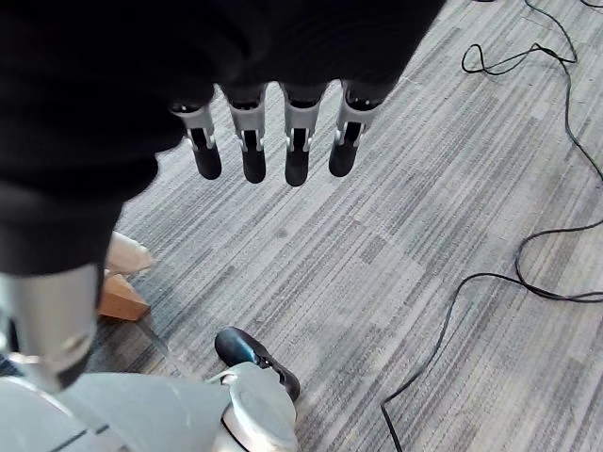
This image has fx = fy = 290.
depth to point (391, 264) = 656mm
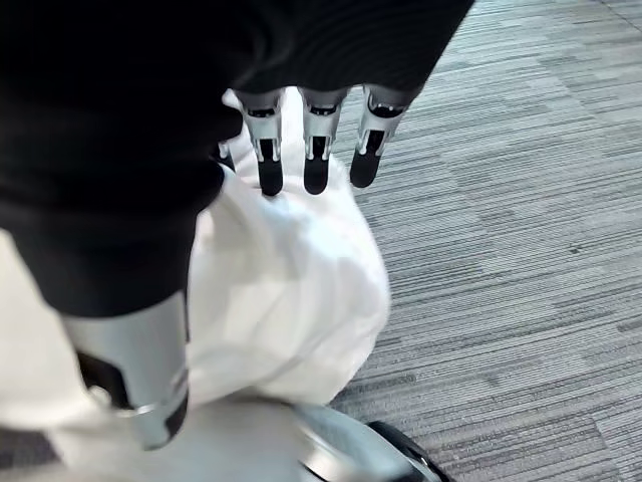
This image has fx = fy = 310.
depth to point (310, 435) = 196mm
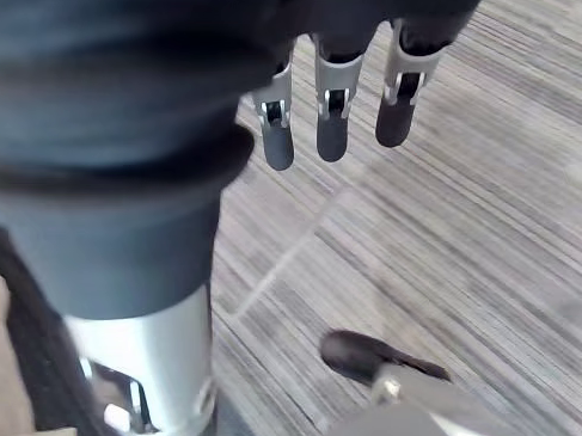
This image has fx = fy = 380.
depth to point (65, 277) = 104mm
